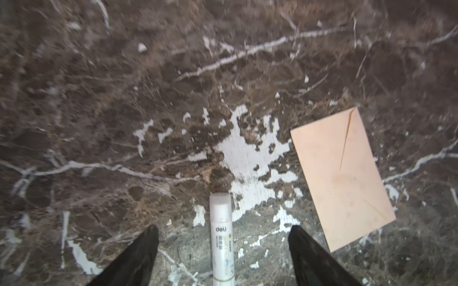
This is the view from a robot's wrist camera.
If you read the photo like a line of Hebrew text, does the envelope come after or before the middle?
before
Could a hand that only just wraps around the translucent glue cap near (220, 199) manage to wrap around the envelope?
no
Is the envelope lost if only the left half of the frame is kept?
yes
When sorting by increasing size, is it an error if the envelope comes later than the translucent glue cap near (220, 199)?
no
